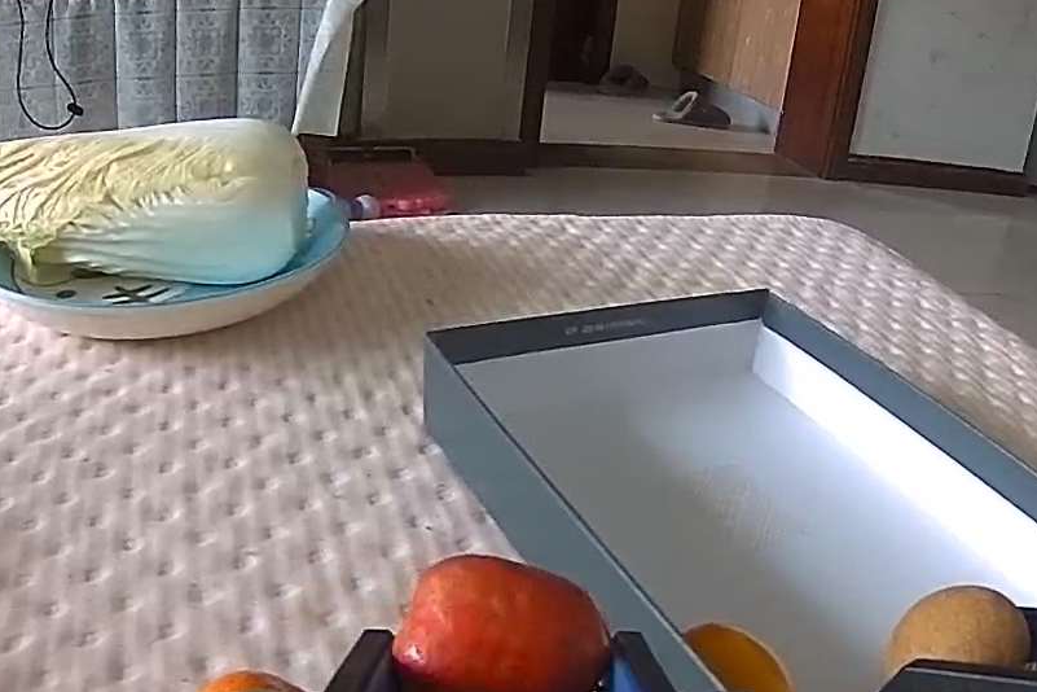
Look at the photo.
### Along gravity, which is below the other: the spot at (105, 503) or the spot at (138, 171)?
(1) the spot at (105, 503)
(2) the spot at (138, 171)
1

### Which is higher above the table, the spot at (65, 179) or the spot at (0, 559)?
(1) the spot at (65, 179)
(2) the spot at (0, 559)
1

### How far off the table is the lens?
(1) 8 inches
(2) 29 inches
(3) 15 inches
1

